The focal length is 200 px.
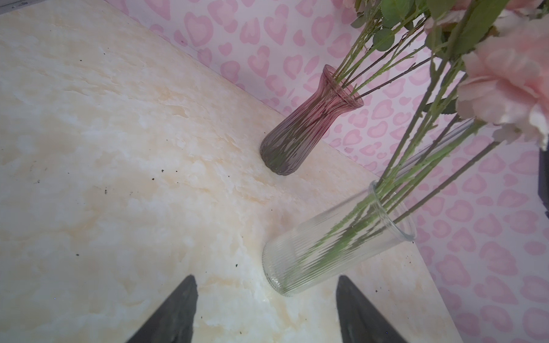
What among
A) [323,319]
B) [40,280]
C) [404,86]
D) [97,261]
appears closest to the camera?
[40,280]

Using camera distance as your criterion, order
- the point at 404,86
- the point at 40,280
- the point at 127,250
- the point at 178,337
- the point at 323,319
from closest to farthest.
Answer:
the point at 178,337, the point at 40,280, the point at 127,250, the point at 323,319, the point at 404,86

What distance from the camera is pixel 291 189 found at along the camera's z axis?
0.472 m

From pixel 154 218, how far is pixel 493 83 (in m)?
0.338

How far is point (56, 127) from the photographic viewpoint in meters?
0.245

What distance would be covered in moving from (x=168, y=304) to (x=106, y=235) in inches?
8.26

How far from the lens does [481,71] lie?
0.465 feet

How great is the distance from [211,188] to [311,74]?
462 mm

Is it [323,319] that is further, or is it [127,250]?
[323,319]

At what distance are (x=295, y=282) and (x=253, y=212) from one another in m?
0.128

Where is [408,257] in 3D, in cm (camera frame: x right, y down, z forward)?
(40.7, 24.6, 64.4)

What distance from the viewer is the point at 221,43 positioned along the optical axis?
543 millimetres

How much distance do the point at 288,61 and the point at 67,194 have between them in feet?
1.839

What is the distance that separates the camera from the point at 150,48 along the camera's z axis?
1.460 ft

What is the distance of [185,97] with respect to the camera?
0.425m

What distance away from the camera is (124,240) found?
0.227m

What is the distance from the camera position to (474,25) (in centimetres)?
14.5

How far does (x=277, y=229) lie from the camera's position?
0.382m

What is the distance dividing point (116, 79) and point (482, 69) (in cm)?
46.8

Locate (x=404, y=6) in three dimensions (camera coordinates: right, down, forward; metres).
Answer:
(0.190, -0.227, 0.308)

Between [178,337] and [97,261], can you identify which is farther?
[97,261]

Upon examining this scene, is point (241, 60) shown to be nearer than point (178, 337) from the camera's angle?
No

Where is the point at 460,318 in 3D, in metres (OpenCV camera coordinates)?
(0.550, 0.407, 0.631)
